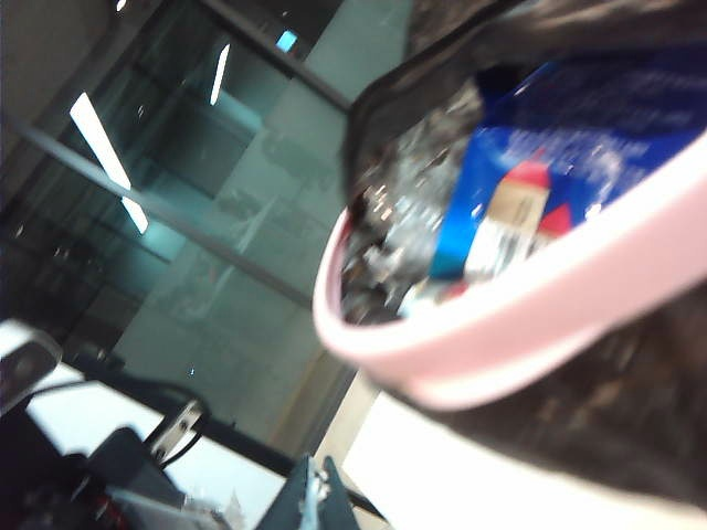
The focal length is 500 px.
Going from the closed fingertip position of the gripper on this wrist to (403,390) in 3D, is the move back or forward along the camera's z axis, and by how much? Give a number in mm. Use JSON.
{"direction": "forward", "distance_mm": 35}

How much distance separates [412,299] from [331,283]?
0.046 metres

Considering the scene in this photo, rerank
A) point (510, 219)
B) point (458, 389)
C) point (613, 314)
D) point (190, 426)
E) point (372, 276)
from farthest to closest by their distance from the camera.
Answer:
point (190, 426), point (372, 276), point (510, 219), point (458, 389), point (613, 314)

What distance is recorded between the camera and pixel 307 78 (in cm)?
283.3

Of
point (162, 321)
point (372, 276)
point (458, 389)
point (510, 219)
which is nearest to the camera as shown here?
point (458, 389)

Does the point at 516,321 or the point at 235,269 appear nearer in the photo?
the point at 516,321

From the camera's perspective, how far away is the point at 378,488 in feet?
1.964

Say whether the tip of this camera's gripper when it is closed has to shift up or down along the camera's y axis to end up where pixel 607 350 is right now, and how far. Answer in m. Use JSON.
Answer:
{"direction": "up", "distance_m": 0.023}

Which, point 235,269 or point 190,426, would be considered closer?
point 190,426

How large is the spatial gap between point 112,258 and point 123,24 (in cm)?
136.5

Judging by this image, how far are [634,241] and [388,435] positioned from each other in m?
0.614

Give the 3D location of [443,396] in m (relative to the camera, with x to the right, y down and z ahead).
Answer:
(0.019, 0.031, 0.116)

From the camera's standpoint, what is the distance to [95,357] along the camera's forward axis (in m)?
0.912

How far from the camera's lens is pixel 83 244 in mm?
2885

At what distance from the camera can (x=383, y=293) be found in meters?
0.183

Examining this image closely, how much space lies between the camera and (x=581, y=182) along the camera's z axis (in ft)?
0.445

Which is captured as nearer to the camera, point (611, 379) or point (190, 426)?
point (611, 379)

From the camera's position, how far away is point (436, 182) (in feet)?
0.563

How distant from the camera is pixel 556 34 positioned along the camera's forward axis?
0.103 metres

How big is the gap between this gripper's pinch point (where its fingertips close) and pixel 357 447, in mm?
641

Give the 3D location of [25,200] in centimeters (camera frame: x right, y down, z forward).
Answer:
(-188.2, -35.6, 284.3)

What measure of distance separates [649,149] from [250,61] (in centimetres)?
317.9

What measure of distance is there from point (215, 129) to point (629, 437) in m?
3.117

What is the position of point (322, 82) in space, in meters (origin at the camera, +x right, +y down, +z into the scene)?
(-0.213, -1.021, 2.837)

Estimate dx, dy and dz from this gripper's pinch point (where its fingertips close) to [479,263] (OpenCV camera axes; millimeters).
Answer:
(44, -37, 53)

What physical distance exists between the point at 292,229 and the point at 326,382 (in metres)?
0.879

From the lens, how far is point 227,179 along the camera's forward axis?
2.743m
